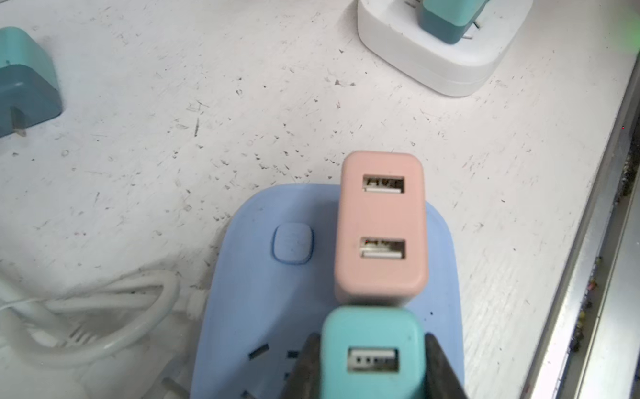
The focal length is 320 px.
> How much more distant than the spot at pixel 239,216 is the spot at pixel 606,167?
27 millimeters
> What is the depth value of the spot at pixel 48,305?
165 millimeters
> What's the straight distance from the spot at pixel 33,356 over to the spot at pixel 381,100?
193 millimeters
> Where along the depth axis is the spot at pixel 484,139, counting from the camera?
181 millimeters
